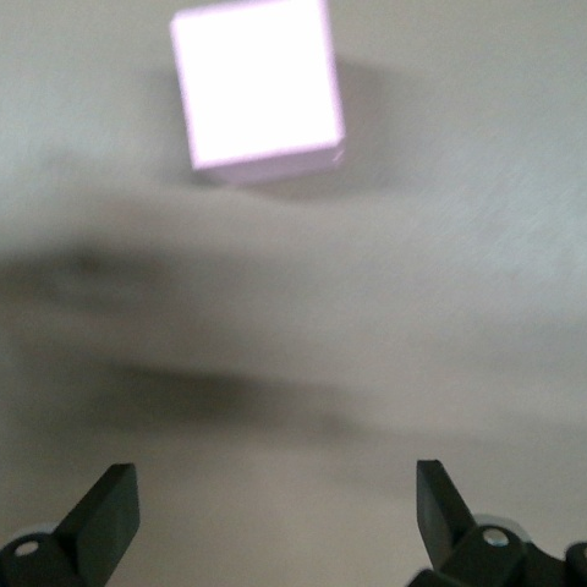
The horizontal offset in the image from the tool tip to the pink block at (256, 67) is 0.010 m left.
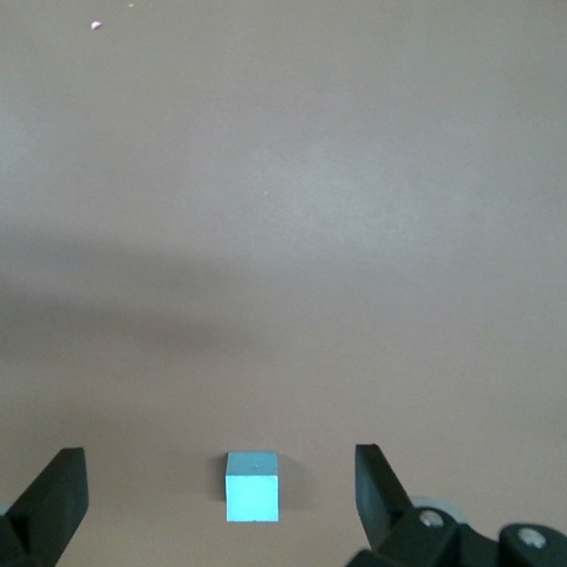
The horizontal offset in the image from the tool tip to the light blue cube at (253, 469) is 0.016 m right.
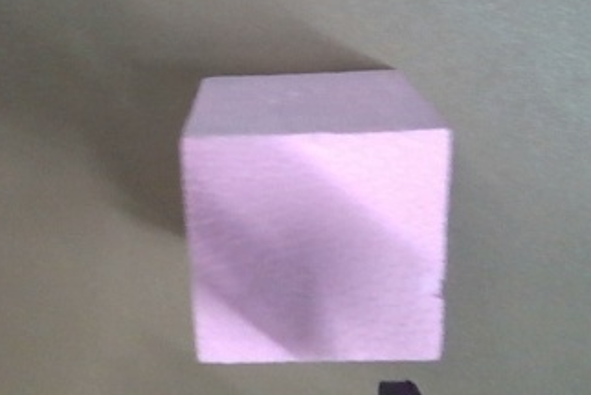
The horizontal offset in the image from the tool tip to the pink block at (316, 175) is 0.033 m right.
